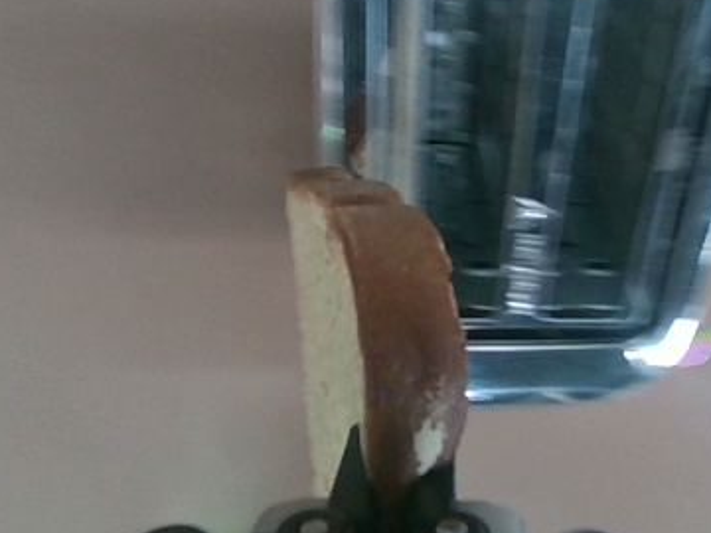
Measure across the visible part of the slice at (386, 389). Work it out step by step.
True size ≈ 6.7 cm
Endpoints: (366, 180), (398, 502)
Apparent size = sqrt((398 - 366)^2 + (502 - 180)^2) = 324 px
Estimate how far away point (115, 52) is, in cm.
42.9
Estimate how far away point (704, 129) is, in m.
0.276
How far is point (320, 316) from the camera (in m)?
0.172
